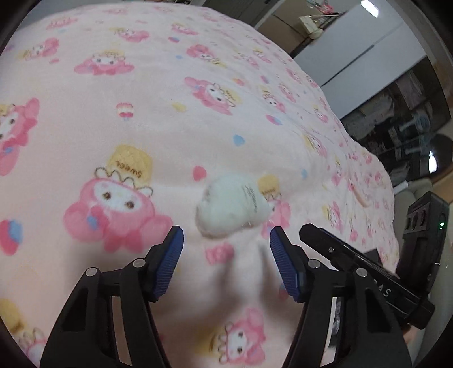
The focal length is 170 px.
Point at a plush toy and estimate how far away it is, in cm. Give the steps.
Pixel: (233, 203)
Endpoints: (221, 176), (239, 229)
Span in pixels = √((239 - 221)² + (229 - 176)²) = 56 px
Physical span ≈ 5.4 cm
Distance from the camera = focal length · physical span / span in pixels = 170 · 5.4 / 56 = 16.4 cm
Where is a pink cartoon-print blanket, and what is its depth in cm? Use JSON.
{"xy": [128, 106], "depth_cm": 14.8}
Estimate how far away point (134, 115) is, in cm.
15.0
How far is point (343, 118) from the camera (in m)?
1.423
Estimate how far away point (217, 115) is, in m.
0.213
